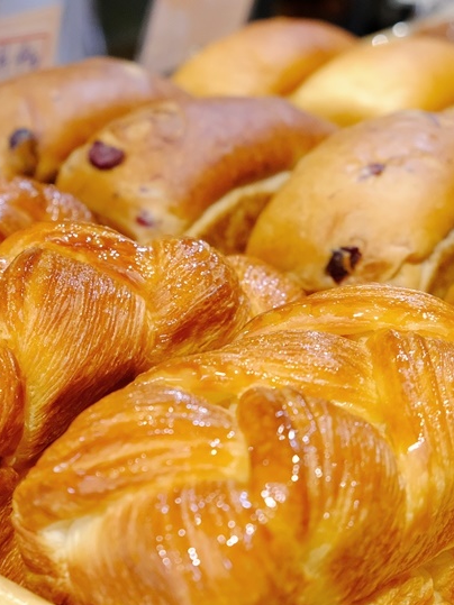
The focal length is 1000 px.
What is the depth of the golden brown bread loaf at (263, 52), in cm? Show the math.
Edge pixels: (172, 79), (356, 39)
Physical span ≈ 15.0 cm
Span in the image = √((356 − 172)² + (79 − 39)²) = 188 px
Distance from the camera = focal length × physical span ÷ span in the image = 1000 × 15.0 ÷ 188 = 79.8 cm
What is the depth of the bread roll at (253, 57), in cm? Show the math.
Edge pixels: (172, 79), (356, 39)
Physical span ≈ 15.0 cm
Span in the image = √((356 − 172)² + (79 − 39)²) = 188 px
Distance from the camera = focal length × physical span ÷ span in the image = 1000 × 15.0 ÷ 188 = 79.8 cm
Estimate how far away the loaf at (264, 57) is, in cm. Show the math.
Edge pixels: (172, 79), (356, 39)
Physical span ≈ 15.0 cm
Span in the image = √((356 − 172)² + (79 − 39)²) = 188 px
Distance from the camera = focal length × physical span ÷ span in the image = 1000 × 15.0 ÷ 188 = 79.8 cm
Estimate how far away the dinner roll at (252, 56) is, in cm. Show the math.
Edge pixels: (172, 78), (356, 39)
Physical span ≈ 15.0 cm
Span in the image = √((356 − 172)² + (78 − 39)²) = 188 px
Distance from the camera = focal length × physical span ÷ span in the image = 1000 × 15.0 ÷ 188 = 79.8 cm
